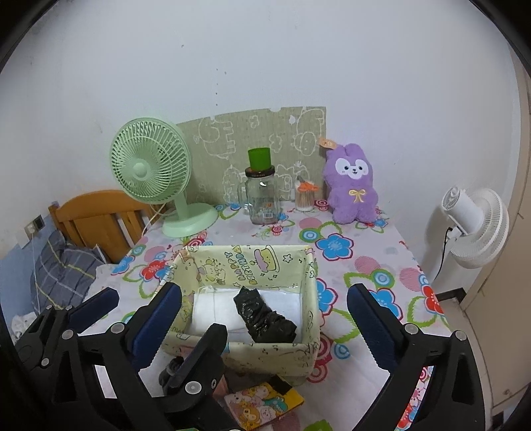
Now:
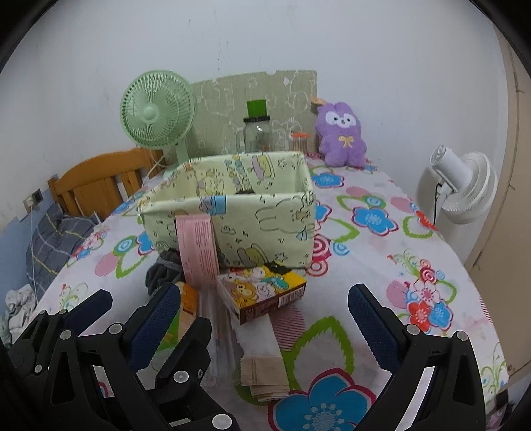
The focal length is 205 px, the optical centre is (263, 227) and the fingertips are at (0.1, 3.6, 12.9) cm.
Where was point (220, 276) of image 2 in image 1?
[228, 396]
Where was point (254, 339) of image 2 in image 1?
out of view
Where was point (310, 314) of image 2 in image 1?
[306, 417]
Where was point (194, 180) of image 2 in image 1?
[194, 267]
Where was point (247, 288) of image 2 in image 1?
[252, 413]
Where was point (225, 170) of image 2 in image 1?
[225, 261]
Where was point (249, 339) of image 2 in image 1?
out of view
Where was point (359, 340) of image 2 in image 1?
out of view
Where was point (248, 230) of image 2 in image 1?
[251, 362]
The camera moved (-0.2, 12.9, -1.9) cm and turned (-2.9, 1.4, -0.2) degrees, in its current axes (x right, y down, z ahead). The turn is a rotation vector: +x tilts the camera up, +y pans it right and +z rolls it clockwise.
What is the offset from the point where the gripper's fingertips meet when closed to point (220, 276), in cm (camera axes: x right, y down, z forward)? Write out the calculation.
In image 1: (228, 396)
Lens distortion: too large to triangulate
Depth by eye ≈ 18.8 cm
Right of the camera ≈ -4.2 cm
Down from the camera ≈ 4.7 cm
Offset = (right, down, depth) - fingertips = (-4.2, 4.7, 18.8) - (0.1, 3.6, 12.9) = (-4.3, 1.1, 5.9) cm
If I closed now, would that point be between the fingertips? no
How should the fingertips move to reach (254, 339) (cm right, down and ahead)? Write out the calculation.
In image 1: out of view, so can't triangulate
Depth by eye ≈ 15.6 cm
Right of the camera ≈ -0.8 cm
Down from the camera ≈ 9.6 cm
Offset = (right, down, depth) - fingertips = (-0.8, 9.6, 15.6) - (0.1, 3.6, 12.9) = (-0.9, 6.0, 2.7) cm
If I closed now, would that point be between the fingertips? no
